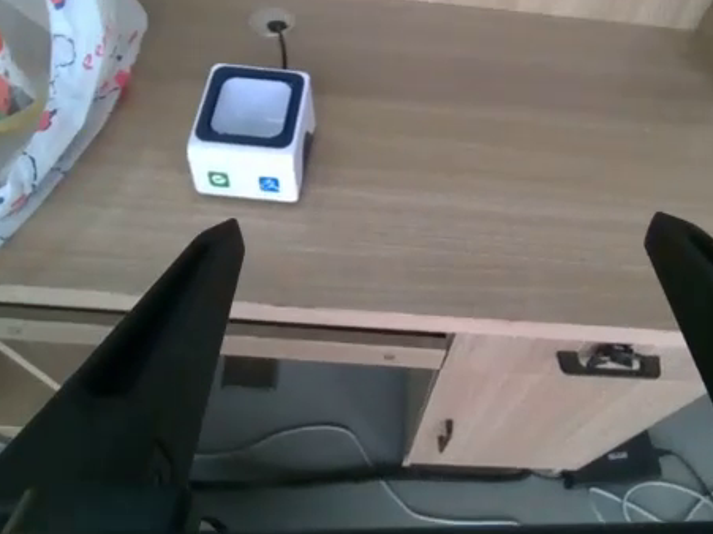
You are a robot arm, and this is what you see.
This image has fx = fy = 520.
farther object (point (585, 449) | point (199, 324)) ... point (585, 449)
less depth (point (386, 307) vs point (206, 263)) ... point (206, 263)
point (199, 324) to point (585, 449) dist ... 86.6 cm
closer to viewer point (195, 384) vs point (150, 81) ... point (195, 384)
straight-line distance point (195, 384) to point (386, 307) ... 34.0 cm
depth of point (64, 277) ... 44.5 cm
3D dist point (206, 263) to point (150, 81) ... 56.5 cm
